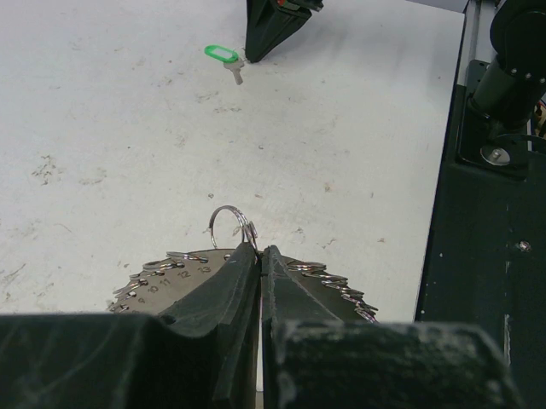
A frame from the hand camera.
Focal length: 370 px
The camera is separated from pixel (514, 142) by 394 mm.
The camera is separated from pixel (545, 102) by 453 mm.
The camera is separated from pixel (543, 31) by 318 mm.
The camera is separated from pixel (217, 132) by 387 mm.
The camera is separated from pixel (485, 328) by 275 mm.
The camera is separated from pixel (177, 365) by 45 mm.
